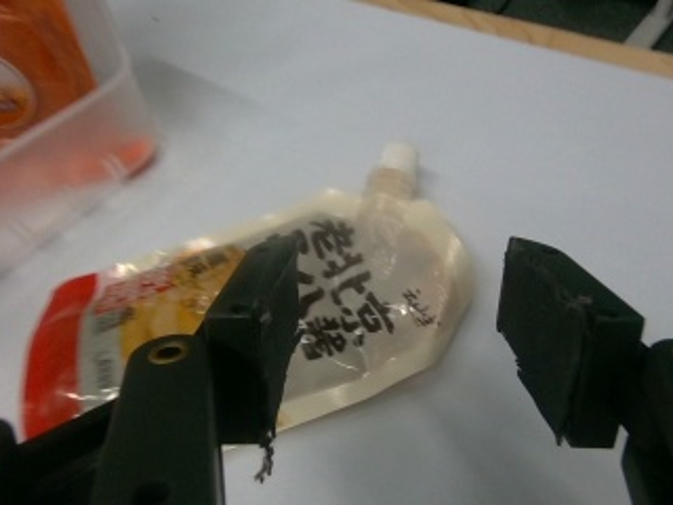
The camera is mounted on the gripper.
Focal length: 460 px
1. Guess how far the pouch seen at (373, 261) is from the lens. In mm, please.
~176 mm
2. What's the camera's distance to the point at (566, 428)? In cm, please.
~8 cm
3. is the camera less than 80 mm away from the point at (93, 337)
Nope
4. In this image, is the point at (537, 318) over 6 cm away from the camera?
Yep
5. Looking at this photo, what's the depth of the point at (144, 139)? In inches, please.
~9 in
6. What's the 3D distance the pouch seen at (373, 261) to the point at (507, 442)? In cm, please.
~8 cm
